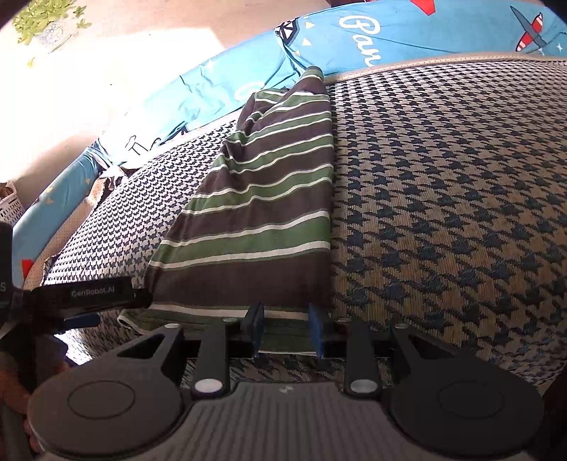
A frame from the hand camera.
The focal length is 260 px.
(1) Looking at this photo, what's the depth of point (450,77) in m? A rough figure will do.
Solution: 0.31
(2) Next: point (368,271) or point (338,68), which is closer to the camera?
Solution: point (368,271)
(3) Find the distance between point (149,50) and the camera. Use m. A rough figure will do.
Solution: 0.77
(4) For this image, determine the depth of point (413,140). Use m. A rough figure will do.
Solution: 0.24
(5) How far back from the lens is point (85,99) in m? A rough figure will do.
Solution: 0.69
